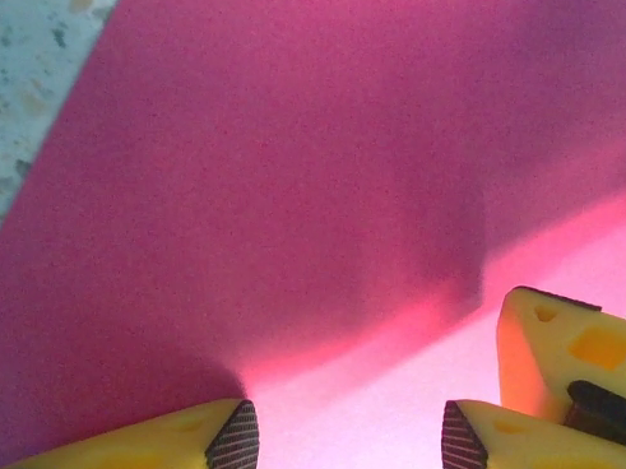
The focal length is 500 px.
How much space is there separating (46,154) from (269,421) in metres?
0.063

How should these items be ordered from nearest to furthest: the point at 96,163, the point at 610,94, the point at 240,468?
the point at 96,163 → the point at 240,468 → the point at 610,94

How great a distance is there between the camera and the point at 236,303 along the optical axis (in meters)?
0.084

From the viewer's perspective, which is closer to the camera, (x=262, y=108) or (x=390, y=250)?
(x=262, y=108)

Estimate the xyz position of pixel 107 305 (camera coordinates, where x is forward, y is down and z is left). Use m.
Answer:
(0.073, 0.010, 0.029)

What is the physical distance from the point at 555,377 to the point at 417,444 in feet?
0.189

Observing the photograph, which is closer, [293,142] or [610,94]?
[293,142]

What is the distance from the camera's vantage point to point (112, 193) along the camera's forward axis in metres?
0.068

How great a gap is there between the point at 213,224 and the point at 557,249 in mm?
101

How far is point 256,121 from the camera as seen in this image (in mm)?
76

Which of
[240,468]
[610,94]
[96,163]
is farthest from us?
[610,94]

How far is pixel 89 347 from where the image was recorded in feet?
0.240

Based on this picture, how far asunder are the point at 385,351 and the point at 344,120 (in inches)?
2.06

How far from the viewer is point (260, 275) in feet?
0.280

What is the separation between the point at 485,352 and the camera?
5.16 inches

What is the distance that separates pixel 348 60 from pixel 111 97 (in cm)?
3.7

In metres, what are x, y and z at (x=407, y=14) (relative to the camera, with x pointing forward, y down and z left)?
(0.084, -0.037, -0.016)

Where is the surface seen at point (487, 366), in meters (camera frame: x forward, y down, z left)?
(0.134, 0.037, -0.048)

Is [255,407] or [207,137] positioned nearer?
[207,137]

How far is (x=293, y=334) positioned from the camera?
0.093 m

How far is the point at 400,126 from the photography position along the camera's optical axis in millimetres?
91

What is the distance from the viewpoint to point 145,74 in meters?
0.066

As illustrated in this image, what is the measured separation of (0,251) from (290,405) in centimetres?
5.9
